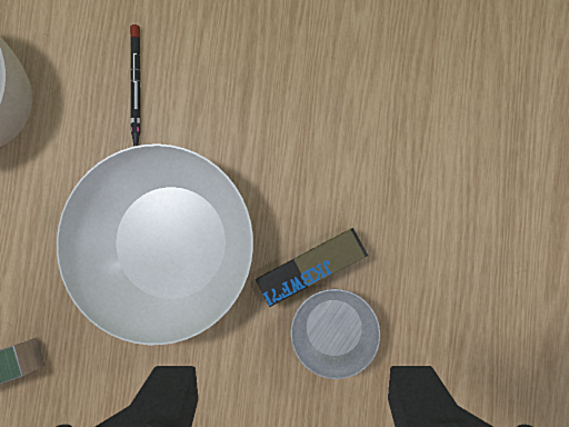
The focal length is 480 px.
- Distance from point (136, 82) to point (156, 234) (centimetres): 15
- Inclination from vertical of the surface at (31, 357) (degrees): 0
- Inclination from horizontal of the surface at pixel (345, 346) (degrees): 1
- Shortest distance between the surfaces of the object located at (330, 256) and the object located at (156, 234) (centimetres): 1
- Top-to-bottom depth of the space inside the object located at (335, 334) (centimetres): 3
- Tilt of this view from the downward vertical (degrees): 5
